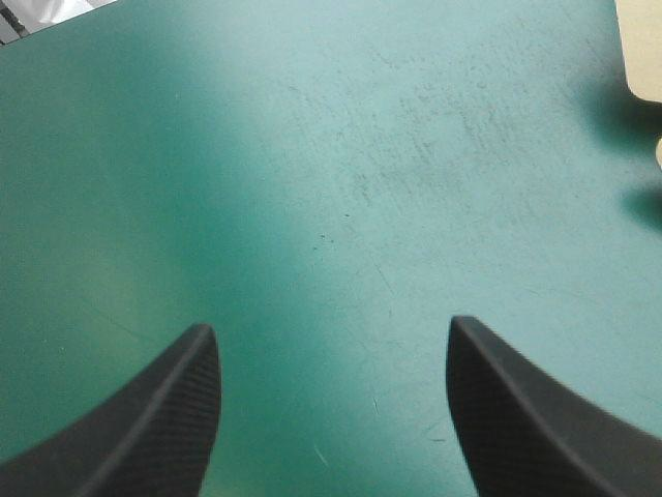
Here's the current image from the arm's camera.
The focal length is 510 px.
What's the distance from my viewpoint to pixel (628,104) in millimeters?
About 477 millimetres

Identify the one closer to the camera: pixel (432,215) or pixel (563,430).
Pixel (563,430)

Which one is more distant from the lens: pixel (282,191) or pixel (540,367)?
Pixel (282,191)

Roughly how far is pixel (628,104) from pixel (540,367) in the actual scene in millimeters?
About 264 millimetres

please estimate depth for pixel (399,407)
Measure in millimeters.
About 386 millimetres

distance from camera to pixel (508,231) in millimeters?
About 437 millimetres

What's the spatial distance between pixel (563,430) and pixel (282,191) in millimeters?
About 431 millimetres

